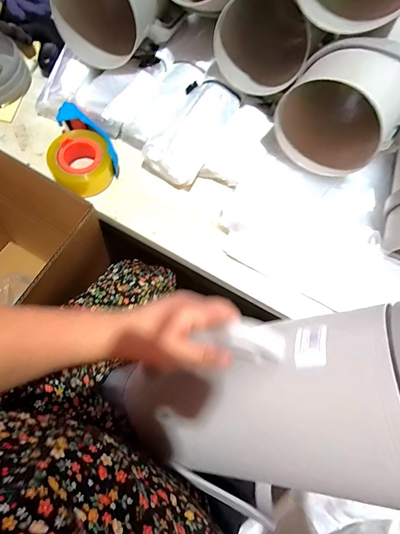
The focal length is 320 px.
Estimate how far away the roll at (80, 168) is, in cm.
57.1
